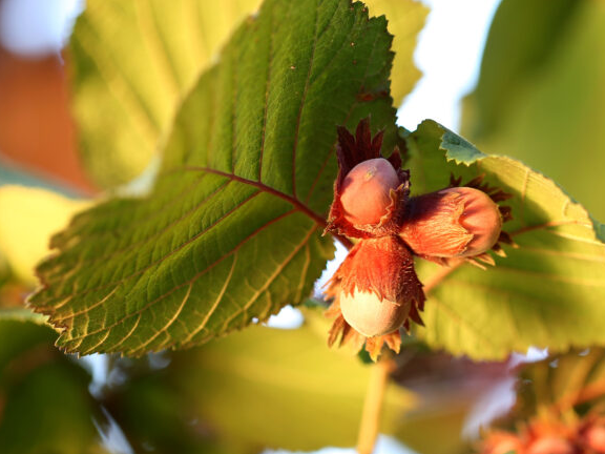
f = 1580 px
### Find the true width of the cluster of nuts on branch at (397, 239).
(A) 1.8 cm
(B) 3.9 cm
(B) 3.9 cm

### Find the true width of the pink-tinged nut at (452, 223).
1.3 cm

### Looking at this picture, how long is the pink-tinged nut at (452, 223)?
2.0 cm

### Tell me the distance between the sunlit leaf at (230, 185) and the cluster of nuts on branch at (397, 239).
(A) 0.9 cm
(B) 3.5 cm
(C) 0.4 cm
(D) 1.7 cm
(B) 3.5 cm

